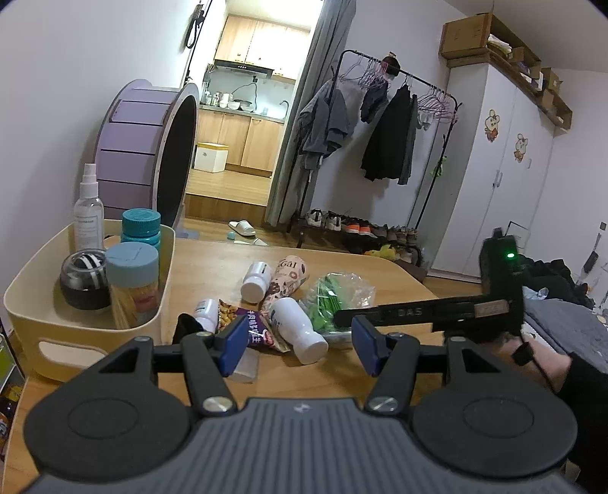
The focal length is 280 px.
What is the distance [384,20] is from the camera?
5.407ft

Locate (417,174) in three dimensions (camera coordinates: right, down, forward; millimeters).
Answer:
(987, -681, 2196)

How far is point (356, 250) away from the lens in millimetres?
2166

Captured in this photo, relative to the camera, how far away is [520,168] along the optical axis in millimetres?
1847

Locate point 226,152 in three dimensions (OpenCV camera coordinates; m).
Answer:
(-0.902, -1.232, 3.180)

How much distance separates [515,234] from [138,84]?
3023 mm

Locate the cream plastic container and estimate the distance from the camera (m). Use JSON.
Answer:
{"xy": [91, 338], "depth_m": 0.134}

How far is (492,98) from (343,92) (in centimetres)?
119.8

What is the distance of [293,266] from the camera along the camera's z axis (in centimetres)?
36.9

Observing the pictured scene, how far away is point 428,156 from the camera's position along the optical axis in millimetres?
2138

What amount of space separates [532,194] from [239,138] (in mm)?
3337

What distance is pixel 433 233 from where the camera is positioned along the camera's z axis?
2.075m

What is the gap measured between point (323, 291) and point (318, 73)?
6.368ft

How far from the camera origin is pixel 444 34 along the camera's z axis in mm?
1705

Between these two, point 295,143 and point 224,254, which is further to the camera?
point 295,143

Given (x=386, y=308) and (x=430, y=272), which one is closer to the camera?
(x=386, y=308)

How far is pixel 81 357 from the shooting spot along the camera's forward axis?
0.137 meters
